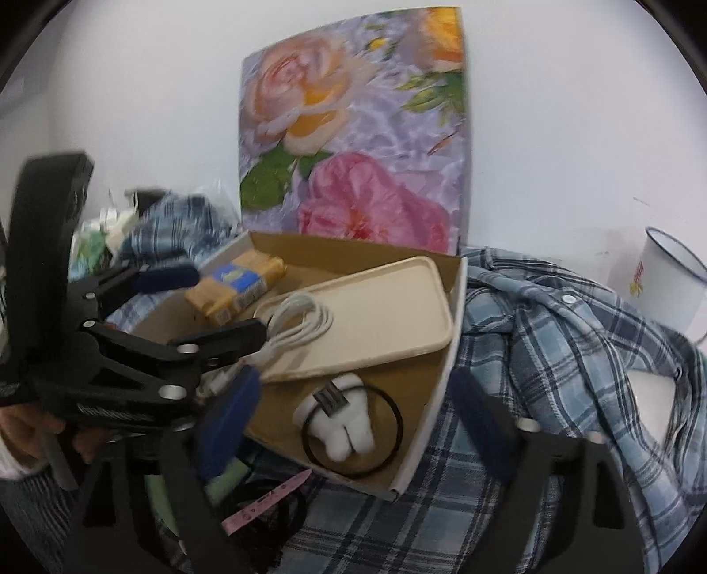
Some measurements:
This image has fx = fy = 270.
Work out whether the pink strip at (265, 499) or the cream phone case at (376, 309) is the more distant one.

cream phone case

the depth at point (354, 90)? Give it in meters.

0.224

Compute the depth of point (276, 490) in camera coordinates. Give it in meters.

0.100

How far is the cream phone case at (376, 309) from point (347, 111)? Give it in meters.

0.211

Looking at this photo, what's the depth of point (347, 111)? Give it in meters.

0.238

Which sits further from the lens, point (267, 473) or point (316, 254)?

point (316, 254)

Estimate how far from the lens point (584, 281) is. Give it in meters.

0.187

